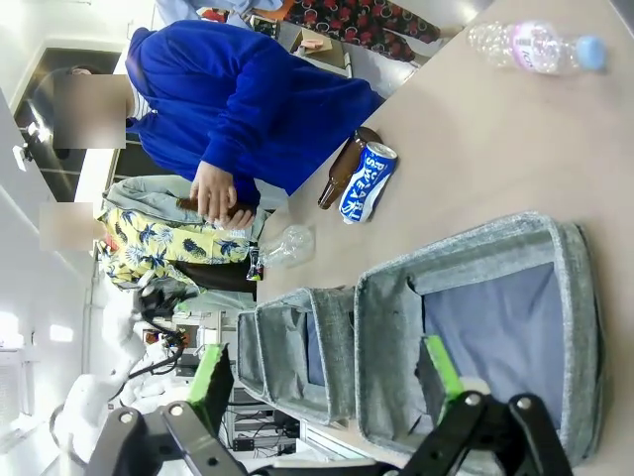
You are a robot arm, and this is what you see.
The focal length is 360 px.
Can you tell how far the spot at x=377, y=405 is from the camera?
Roughly 16.8 inches.
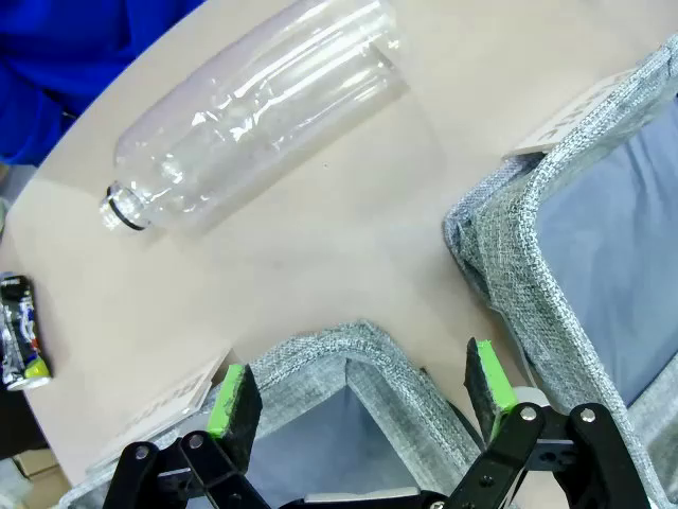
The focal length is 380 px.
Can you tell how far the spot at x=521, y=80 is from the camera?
Roughly 9.7 inches.
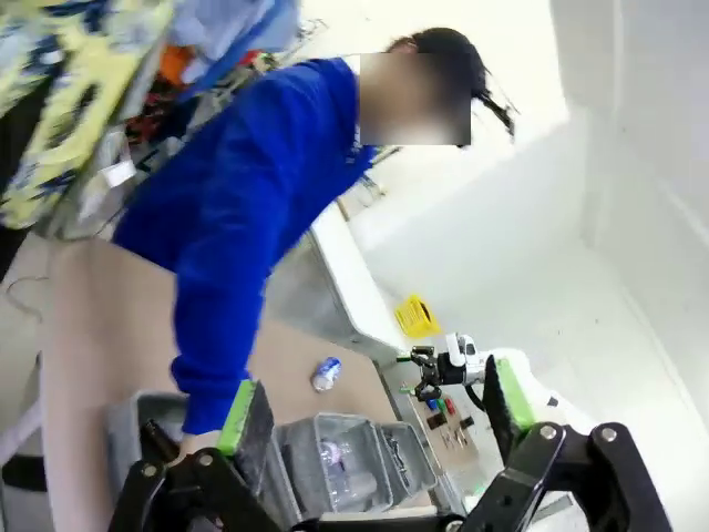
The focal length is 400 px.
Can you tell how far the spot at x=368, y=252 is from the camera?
Roughly 101.2 inches.
